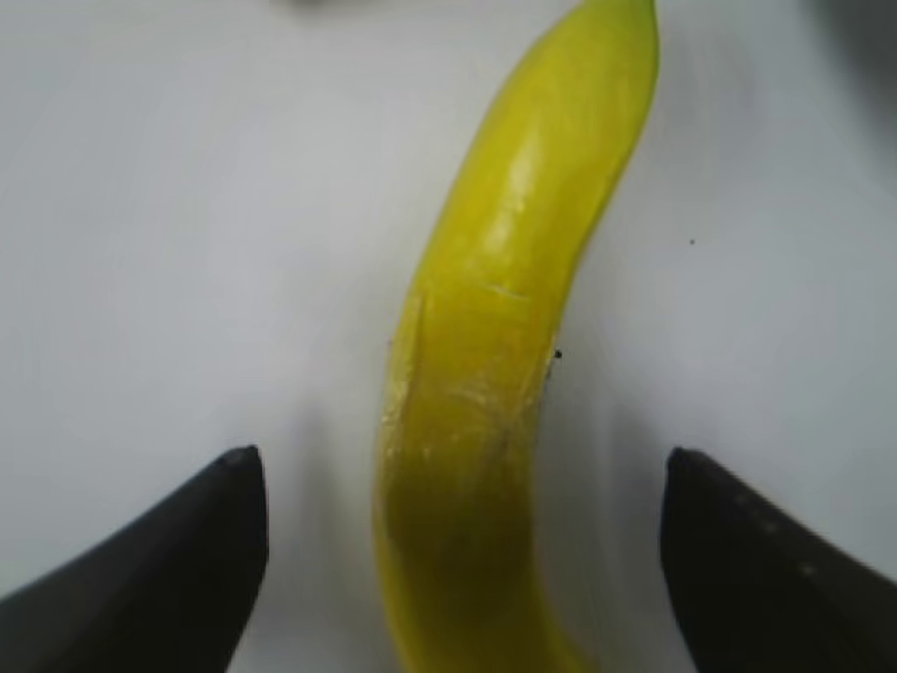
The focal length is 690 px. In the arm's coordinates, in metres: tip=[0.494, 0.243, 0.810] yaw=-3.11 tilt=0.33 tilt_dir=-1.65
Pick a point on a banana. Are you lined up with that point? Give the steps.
Banana: pixel (505, 366)
Where the gripper would land: (459, 474)
Gap right in the image: about 0.009 m
Gap up in the image: about 0.022 m
Image right, in the arm's axes = (cos(yaw), sin(yaw)) = (cos(-3.11), sin(-3.11)) = (-1.000, -0.032)
Image up, in the arm's axes = (-sin(yaw), cos(yaw)) = (0.032, -1.000)
Move = gap right * image right + gap up * image up = 0.009 * (-1.000, -0.032) + 0.022 * (0.032, -1.000) = (-0.008, -0.022) m
New position = tip + move = (0.494, 0.243) + (-0.008, -0.022) = (0.486, 0.221) m
Distance to move = sqrt((-0.008)^2 + (-0.022)^2) = 0.023 m
Lined up (within 0.02 m)? 0.023 >= 0.02, so no
